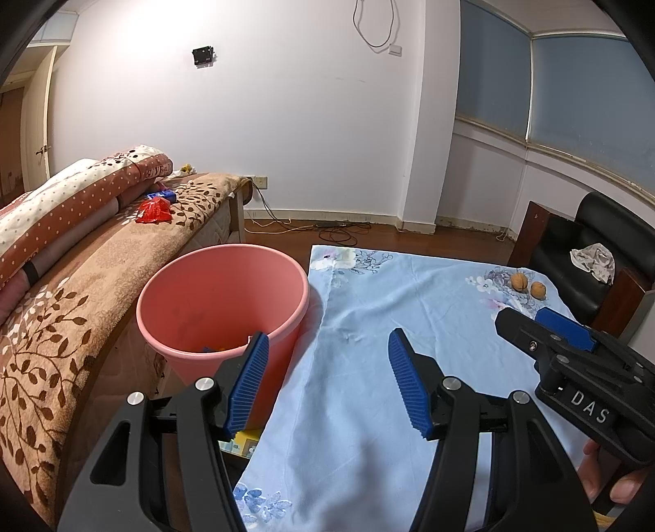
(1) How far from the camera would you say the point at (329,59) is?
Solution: around 1.24 m
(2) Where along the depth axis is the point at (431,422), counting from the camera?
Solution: around 0.06 m
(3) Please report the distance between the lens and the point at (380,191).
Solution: around 1.79 m
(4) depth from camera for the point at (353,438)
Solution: around 0.18 m
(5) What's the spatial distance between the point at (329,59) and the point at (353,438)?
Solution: around 1.87 m
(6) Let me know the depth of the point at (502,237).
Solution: around 2.05 m
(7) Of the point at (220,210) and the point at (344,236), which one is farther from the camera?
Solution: the point at (344,236)
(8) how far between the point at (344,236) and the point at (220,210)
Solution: around 1.02 m
